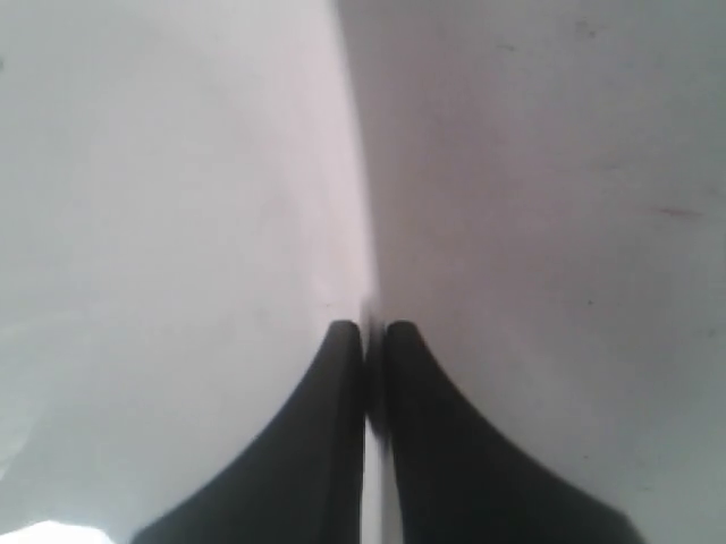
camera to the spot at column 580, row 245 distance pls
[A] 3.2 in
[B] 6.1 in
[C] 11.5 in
B
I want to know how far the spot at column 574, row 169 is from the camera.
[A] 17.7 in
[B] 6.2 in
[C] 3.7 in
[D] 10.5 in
B
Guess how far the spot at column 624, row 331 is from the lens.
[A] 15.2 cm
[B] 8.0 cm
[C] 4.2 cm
A
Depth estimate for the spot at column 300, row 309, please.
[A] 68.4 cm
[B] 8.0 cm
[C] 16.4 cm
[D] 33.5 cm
C
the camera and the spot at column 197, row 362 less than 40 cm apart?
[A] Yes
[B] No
A
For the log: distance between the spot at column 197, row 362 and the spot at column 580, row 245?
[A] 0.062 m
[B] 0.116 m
B
